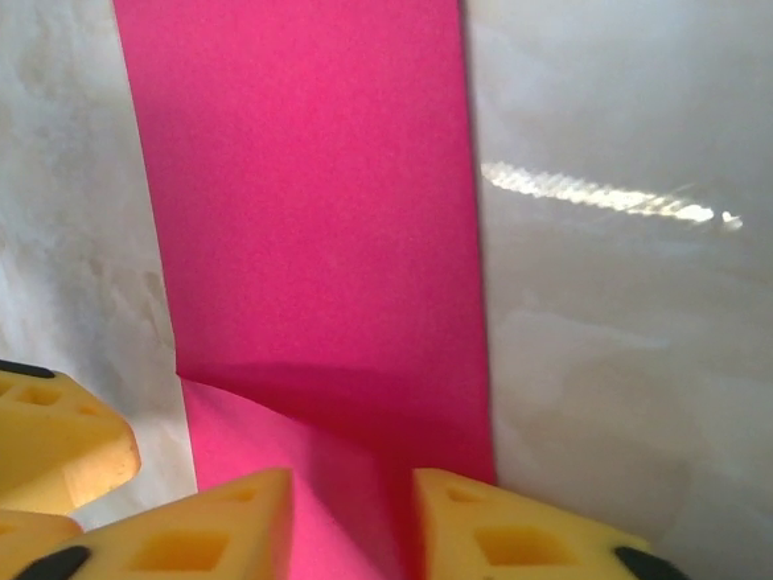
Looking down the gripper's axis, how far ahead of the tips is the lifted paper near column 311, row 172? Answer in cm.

Approximately 3 cm

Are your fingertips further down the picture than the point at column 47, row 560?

No

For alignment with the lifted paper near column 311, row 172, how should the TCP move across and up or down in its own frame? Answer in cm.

Left: 1 cm, up: 5 cm

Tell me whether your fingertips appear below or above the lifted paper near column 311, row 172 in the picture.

Below

